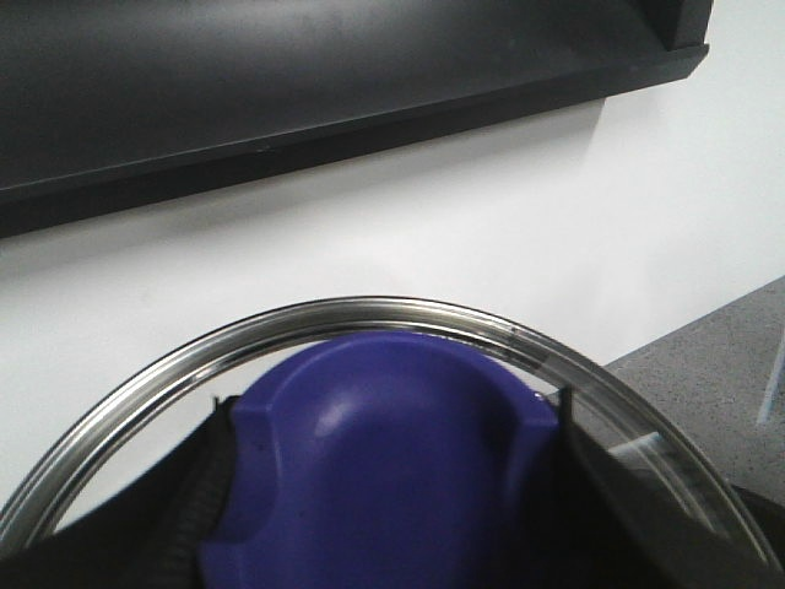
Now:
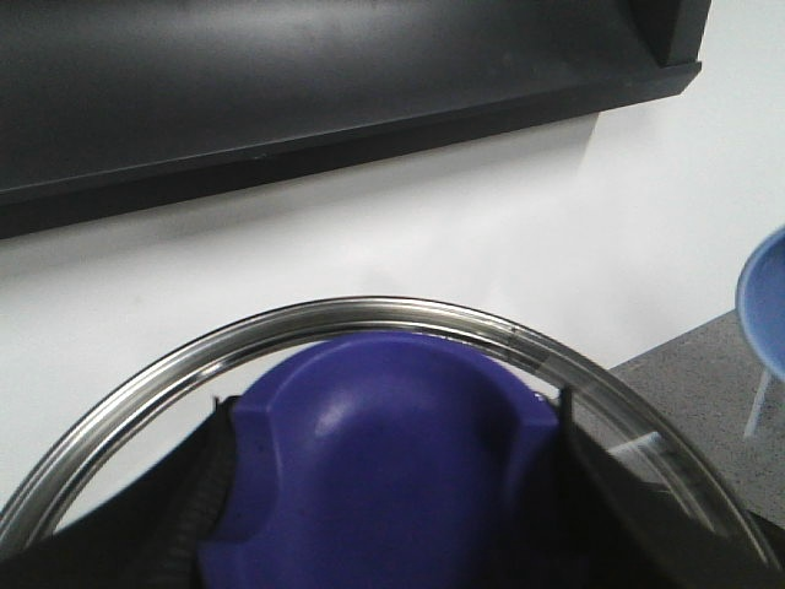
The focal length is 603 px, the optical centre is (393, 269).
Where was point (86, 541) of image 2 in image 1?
on the gripper
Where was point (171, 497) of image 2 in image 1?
on the gripper
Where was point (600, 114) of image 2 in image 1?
[606, 100]
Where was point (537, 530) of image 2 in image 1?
on the gripper
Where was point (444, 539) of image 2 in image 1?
moved
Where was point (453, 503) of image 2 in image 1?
moved
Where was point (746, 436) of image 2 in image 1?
[758, 422]
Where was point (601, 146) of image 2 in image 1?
[608, 132]
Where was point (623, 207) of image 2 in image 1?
[631, 194]
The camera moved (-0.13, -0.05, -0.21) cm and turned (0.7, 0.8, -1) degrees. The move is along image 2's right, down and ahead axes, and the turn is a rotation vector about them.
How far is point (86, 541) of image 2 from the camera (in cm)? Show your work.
Match in image 1: it moves with the camera, so can't triangulate
Estimated depth ≈ 6.6 cm
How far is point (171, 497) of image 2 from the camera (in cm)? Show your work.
Match in image 1: it moves with the camera, so can't triangulate
Estimated depth ≈ 7.6 cm
